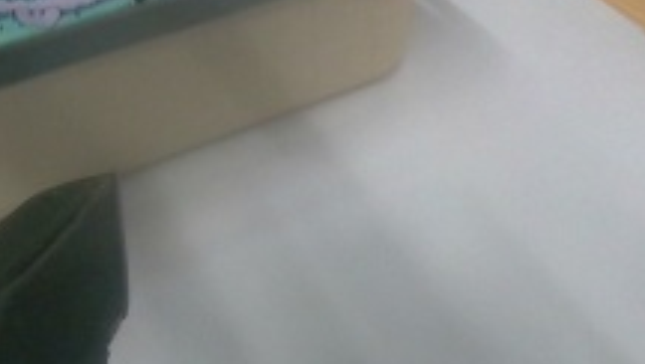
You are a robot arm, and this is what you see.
Guess how far the point at column 500, row 165 is from the lens. Report lengths in inches. Digits only.
11.7
Guess how far the point at column 186, row 150 is from the lens. Report lengths in inches. Digits only.
12.1
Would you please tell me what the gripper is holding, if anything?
Nothing that can be seen
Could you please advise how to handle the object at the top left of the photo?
Grip it gently by its sides
The spot located at column 147, row 96 and the point at column 332, row 126: which of them is farther from the lens?
point at column 332, row 126
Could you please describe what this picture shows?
A blurry close-up shows part of a beige object with a dark grey rim and a patterned teal top on a whitish surface, with a dark gripper finger at the lower left.
Would you say the point at column 488, row 356 sits under 12 inches away from the camera? (Y/N)
Y.
